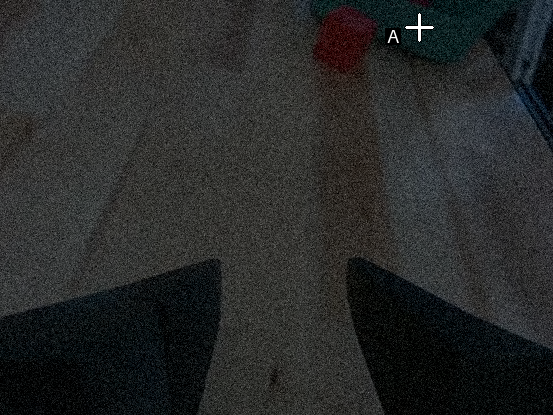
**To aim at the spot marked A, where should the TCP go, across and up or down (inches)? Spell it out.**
five inches right / four inches up

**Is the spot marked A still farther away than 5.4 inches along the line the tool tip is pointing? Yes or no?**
yes

